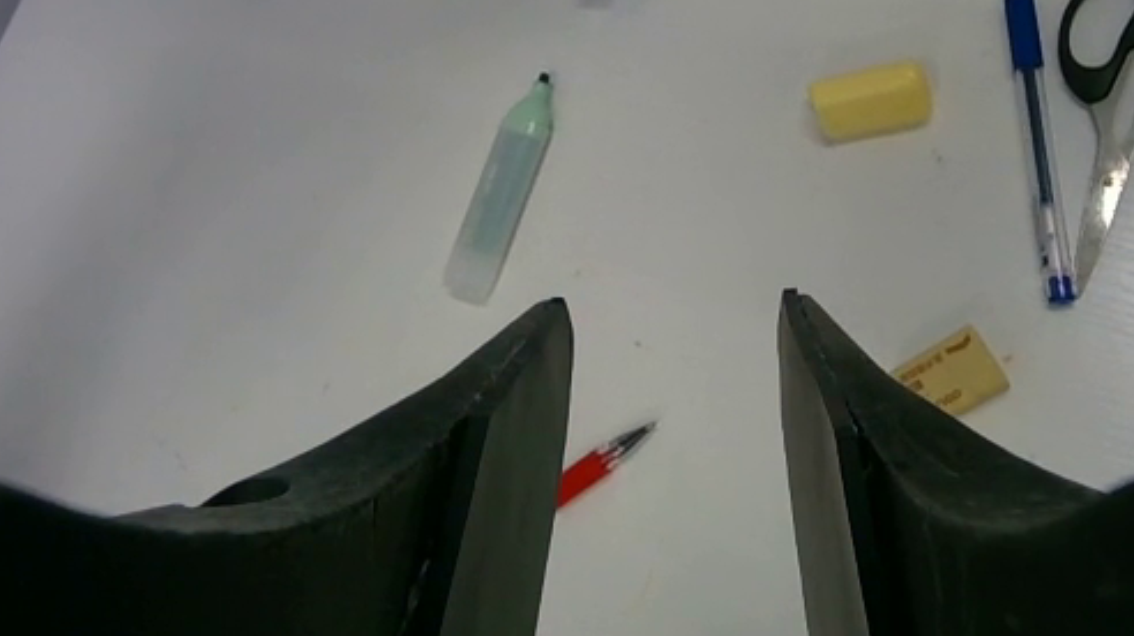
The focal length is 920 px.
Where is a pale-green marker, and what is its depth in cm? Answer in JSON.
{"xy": [524, 137], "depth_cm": 39.5}
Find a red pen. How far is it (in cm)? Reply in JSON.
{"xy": [600, 459], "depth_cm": 34.0}
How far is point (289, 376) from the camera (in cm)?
42.5
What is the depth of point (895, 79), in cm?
32.3
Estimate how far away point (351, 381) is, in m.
0.408
